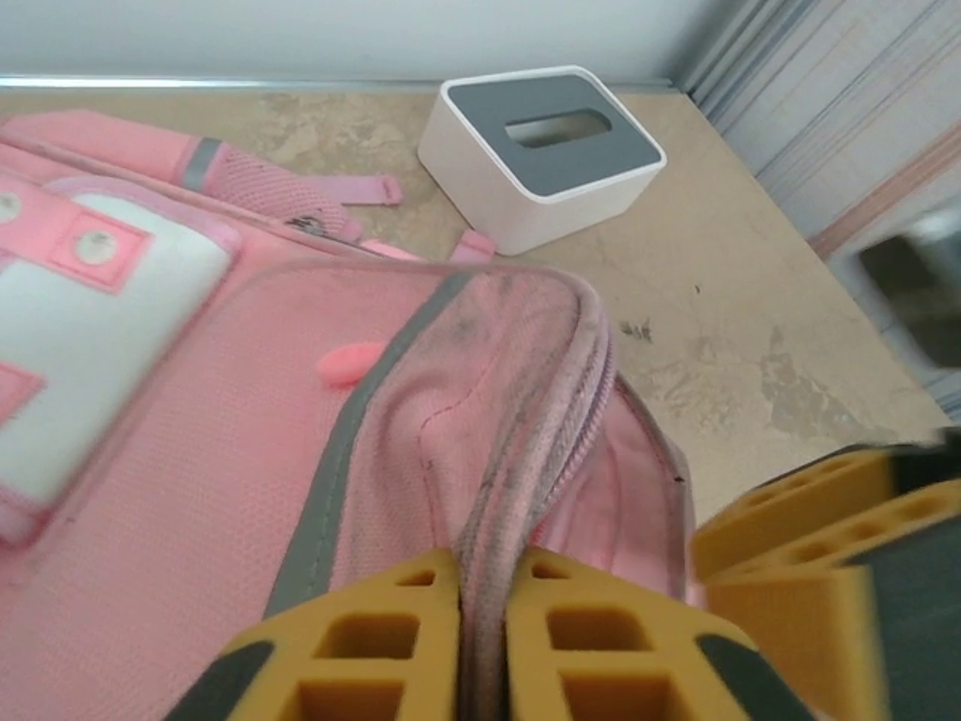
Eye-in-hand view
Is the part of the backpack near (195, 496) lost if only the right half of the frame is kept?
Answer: yes
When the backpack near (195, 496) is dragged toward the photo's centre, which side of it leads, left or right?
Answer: right
